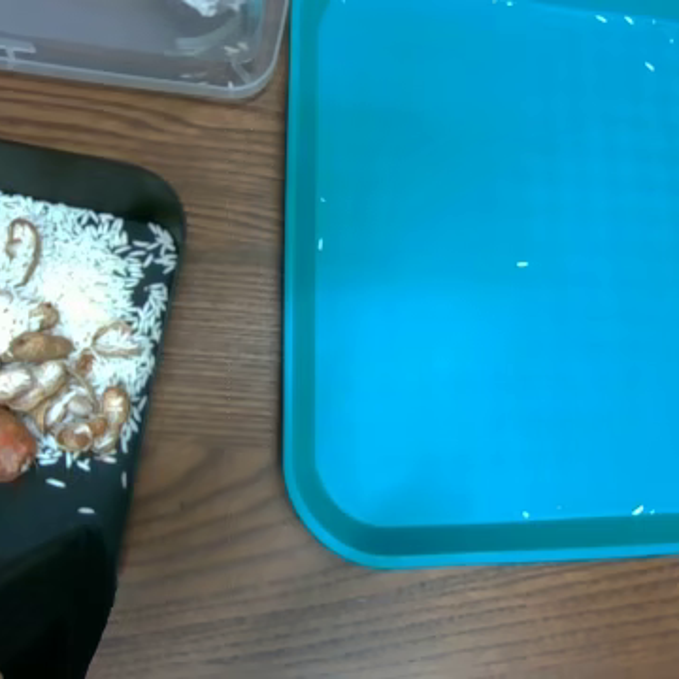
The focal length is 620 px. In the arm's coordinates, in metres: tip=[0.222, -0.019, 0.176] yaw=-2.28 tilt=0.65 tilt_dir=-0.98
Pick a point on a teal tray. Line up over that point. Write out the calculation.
Teal tray: pixel (645, 281)
Going straight down, the gripper lands at: (321, 485)
Gap right in the image ≈ 0.164 m
Gap up in the image ≈ 0.102 m
Image right, in the arm's axes = (cos(yaw), sin(yaw)) = (cos(-2.28), sin(-2.28)) = (-0.651, -0.759)
Image up, in the arm's axes = (-sin(yaw), cos(yaw)) = (0.759, -0.651)
Move = gap right × image right + gap up × image up = 0.164 × (-0.651, -0.759) + 0.102 × (0.759, -0.651) = (-0.029, -0.191) m
Goal = tip + move = (0.222, -0.019) + (-0.029, -0.191) = (0.193, -0.210) m
Distance to move = √((-0.029)² + (-0.191)²) = 0.193 m
Lined up to begin with (within 0.02 m)? 0.193 ≥ 0.02, so no
